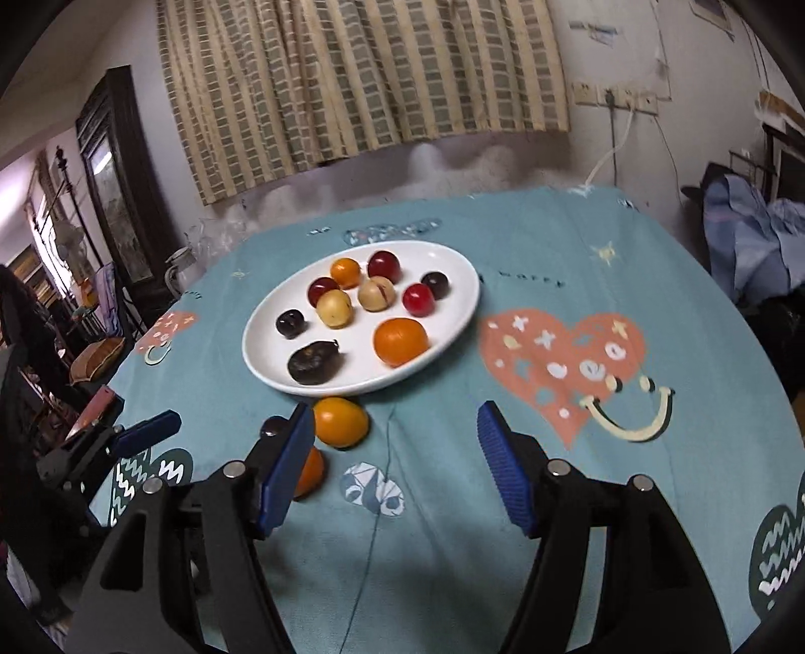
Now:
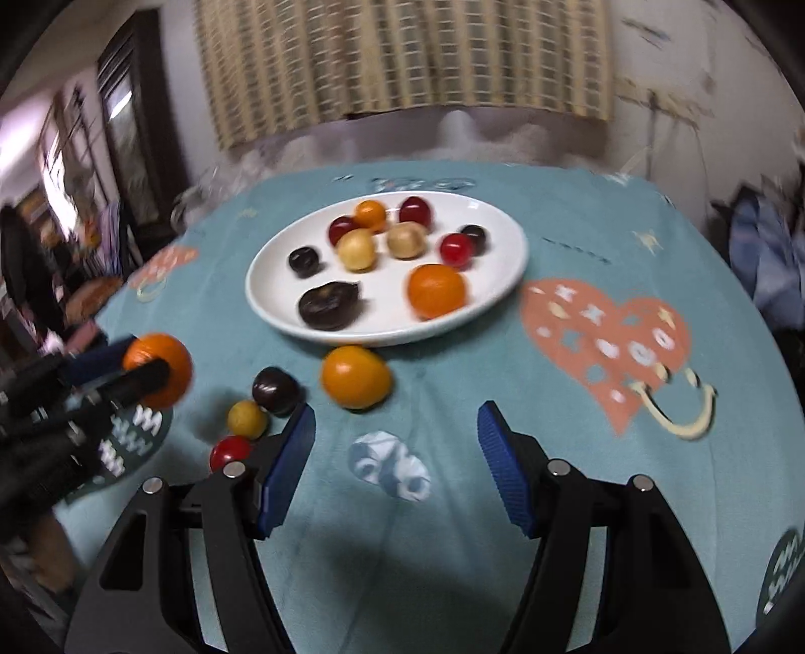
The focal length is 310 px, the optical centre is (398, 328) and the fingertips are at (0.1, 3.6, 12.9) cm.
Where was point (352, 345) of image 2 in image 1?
[334, 396]
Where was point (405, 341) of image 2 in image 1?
[378, 388]
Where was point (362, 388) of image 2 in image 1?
[344, 431]
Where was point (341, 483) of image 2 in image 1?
[333, 505]
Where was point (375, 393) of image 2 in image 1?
[355, 434]
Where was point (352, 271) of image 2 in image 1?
[332, 328]
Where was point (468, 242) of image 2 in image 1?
[426, 291]
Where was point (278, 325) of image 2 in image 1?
[272, 384]
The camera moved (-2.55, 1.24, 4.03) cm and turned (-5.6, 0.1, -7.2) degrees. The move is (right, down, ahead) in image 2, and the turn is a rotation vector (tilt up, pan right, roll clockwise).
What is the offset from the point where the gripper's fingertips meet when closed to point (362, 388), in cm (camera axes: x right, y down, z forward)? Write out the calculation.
In image 1: (344, 431)
Lens distortion: too large to triangulate
Depth ≈ 17.2 cm
Right of the camera = (x - centre x) · depth / focal length = (362 - 398) · 17.2 / 310 = -2.0 cm
Down from the camera = (y - centre y) · depth / focal length = (388 - 328) · 17.2 / 310 = 3.3 cm
From the fingertips = (right, down, depth) - fingertips = (-2.0, 3.3, 17.2) - (0.1, 3.6, 12.9) = (-2.1, -0.3, 4.3) cm
Between the fingers? no
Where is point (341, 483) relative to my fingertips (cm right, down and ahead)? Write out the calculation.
In image 1: (333, 505)
Lens distortion: too large to triangulate
Depth ≈ 15.0 cm
Right of the camera ≈ -3.1 cm
Down from the camera ≈ 8.3 cm
From the fingertips = (right, down, depth) - fingertips = (-3.1, 8.3, 15.0) - (0.1, 3.6, 12.9) = (-3.2, 4.7, 2.1) cm
Between the fingers? no
